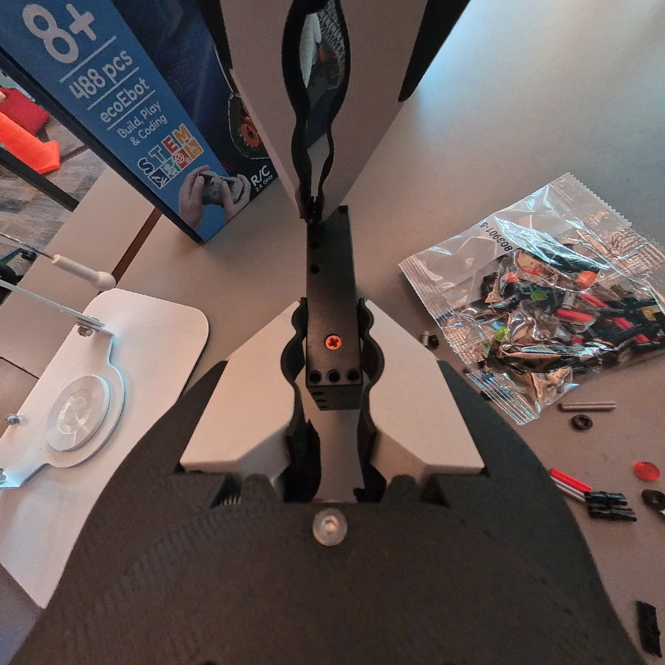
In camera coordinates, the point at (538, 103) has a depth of 234 millimetres.
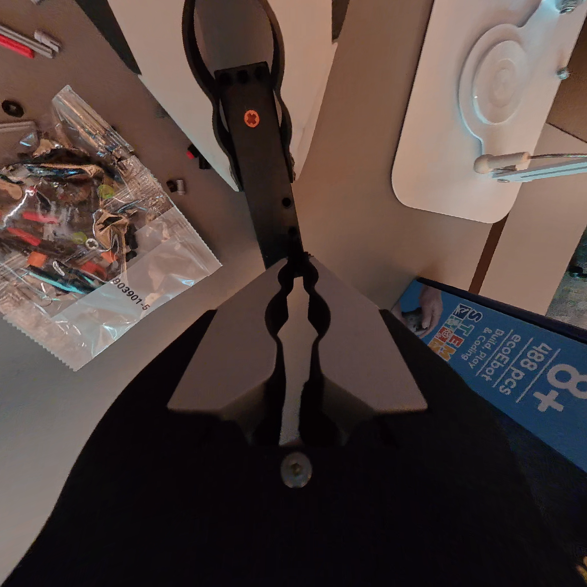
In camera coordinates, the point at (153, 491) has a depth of 48 millimetres.
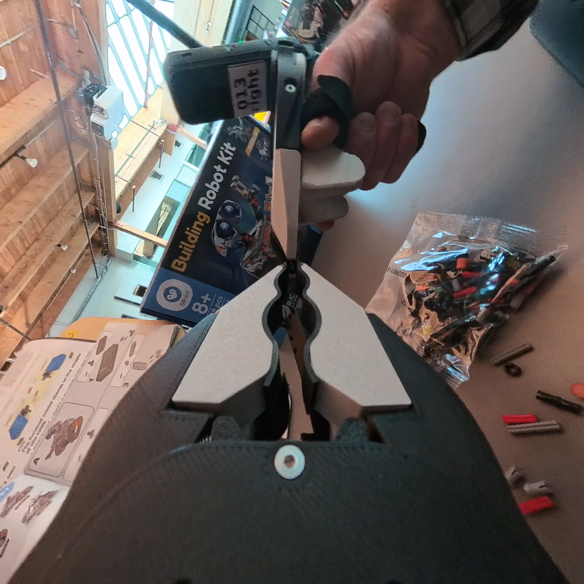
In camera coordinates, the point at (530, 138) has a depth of 195 millimetres.
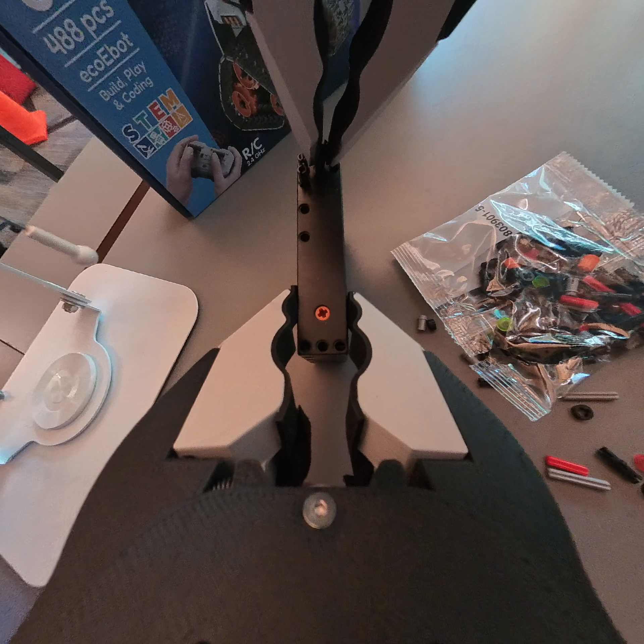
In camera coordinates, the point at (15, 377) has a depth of 251 millimetres.
